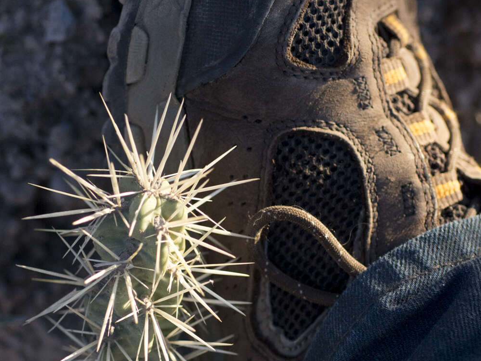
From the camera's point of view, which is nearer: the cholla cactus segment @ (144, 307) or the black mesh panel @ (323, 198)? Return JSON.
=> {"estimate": "cholla cactus segment"}
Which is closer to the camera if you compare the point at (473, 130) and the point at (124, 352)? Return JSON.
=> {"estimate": "point at (124, 352)"}
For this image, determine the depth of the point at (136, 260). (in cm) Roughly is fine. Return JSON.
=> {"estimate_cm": 23}
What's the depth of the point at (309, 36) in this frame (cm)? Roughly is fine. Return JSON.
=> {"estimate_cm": 26}
